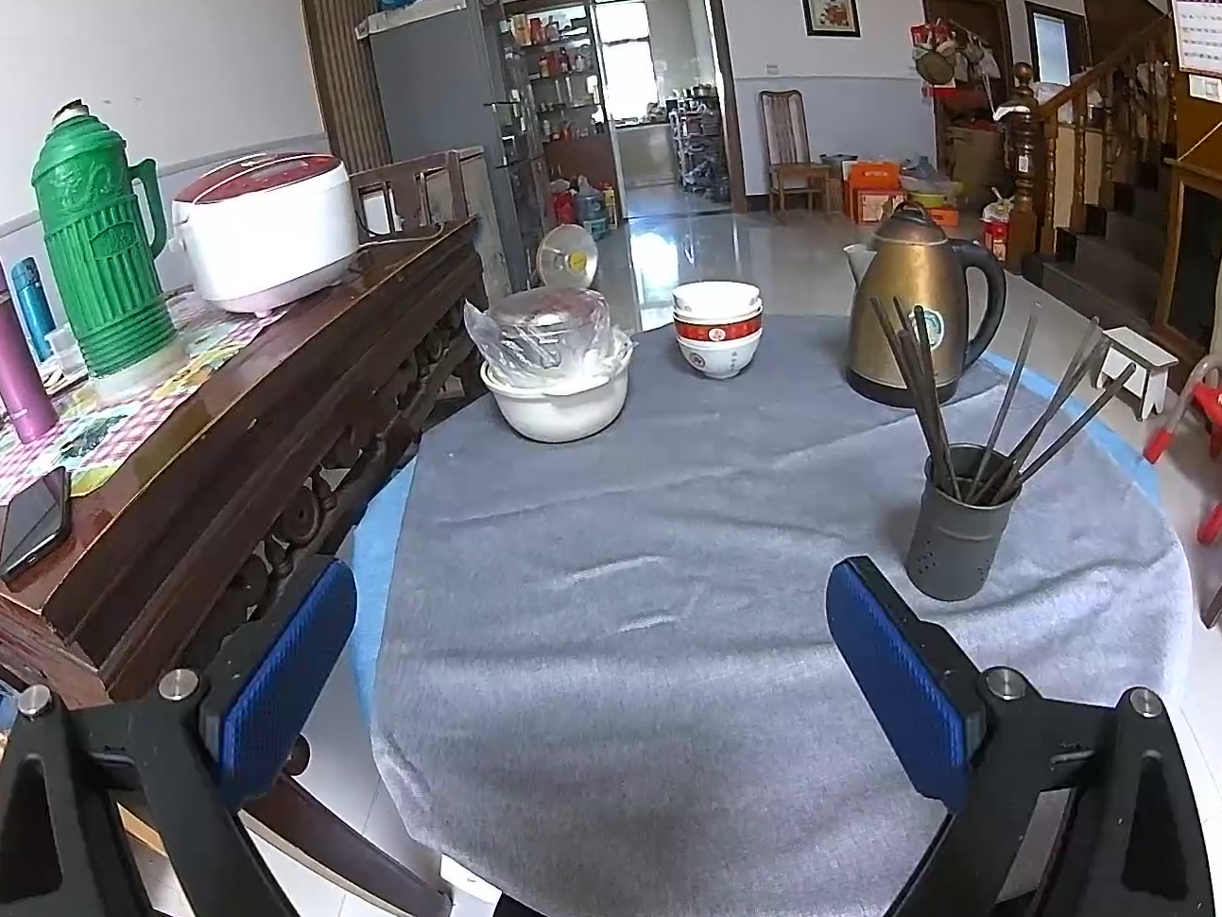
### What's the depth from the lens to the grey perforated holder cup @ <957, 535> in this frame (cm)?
34.2 cm

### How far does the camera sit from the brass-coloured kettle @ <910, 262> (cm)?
56.3 cm

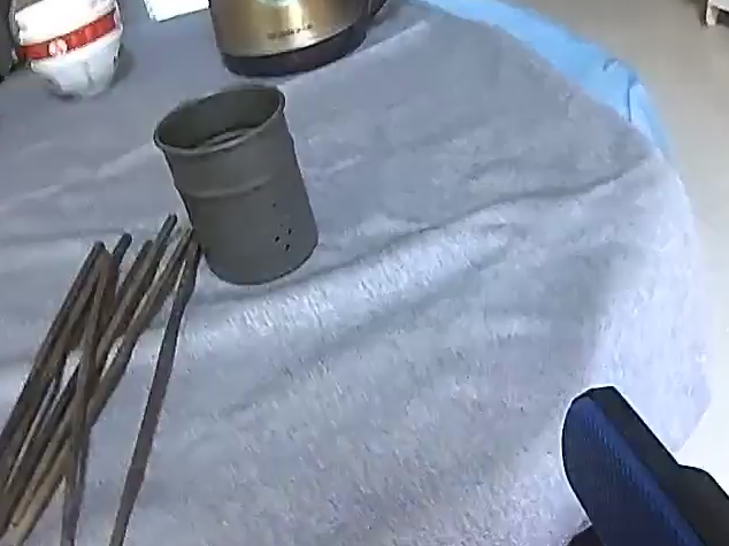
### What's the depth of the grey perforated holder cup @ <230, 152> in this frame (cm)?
36.2 cm

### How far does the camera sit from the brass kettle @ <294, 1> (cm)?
62.5 cm

